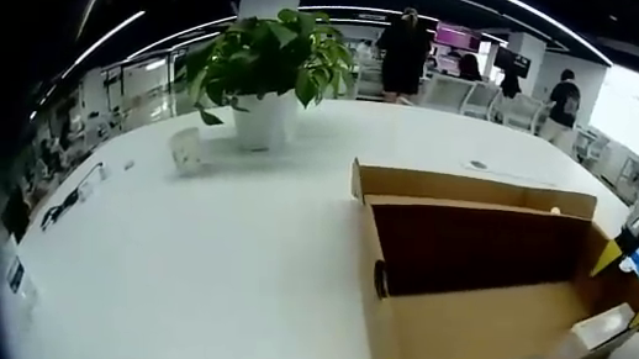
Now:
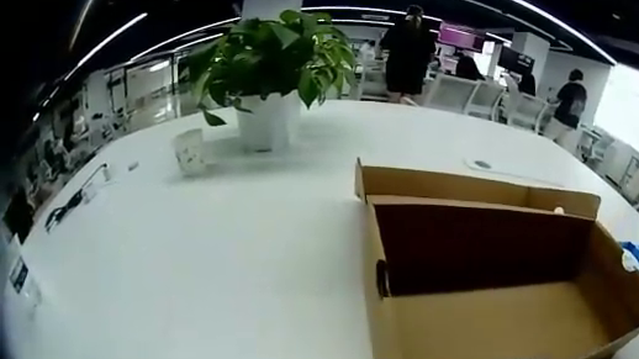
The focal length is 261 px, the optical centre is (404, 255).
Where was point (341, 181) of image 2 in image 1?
[338, 181]
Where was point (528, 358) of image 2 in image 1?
[526, 358]
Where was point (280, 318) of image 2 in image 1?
[278, 319]
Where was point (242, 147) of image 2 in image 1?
[239, 146]
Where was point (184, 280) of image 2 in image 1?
[181, 280]
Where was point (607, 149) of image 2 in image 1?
[603, 150]
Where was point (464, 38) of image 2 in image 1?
[460, 39]
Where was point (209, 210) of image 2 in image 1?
[205, 210]
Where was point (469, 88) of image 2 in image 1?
[465, 88]
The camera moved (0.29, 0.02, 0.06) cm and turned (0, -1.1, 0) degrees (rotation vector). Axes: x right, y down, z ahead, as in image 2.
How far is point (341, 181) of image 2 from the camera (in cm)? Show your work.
In image 1: (338, 181)
Lens distortion: small
With the camera's turn undone = (338, 181) rotated by (0, 1.1, 0) degrees = (343, 181)
Parallax in x = 343 − 341 = 2 px, too small to triangulate
Depth by eye ≈ 39.7 cm
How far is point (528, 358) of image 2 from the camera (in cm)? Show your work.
In image 1: (526, 358)
Lens distortion: too large to triangulate
Depth by eye ≈ 21.6 cm
